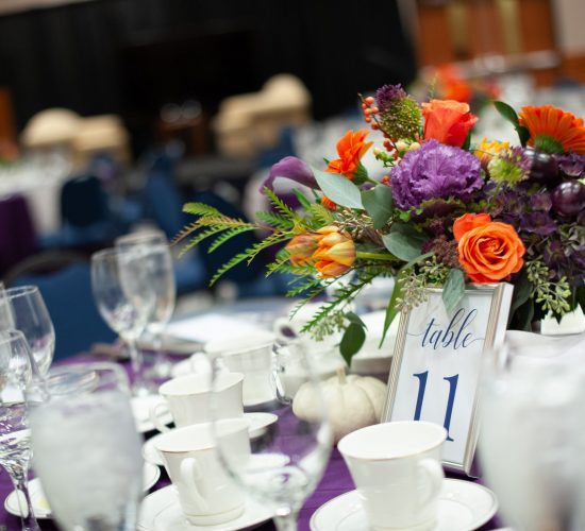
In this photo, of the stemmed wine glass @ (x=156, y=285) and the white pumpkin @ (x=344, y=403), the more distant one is the stemmed wine glass.
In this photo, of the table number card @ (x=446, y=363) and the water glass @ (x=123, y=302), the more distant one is the water glass.
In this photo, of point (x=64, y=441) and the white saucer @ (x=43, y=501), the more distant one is the white saucer @ (x=43, y=501).
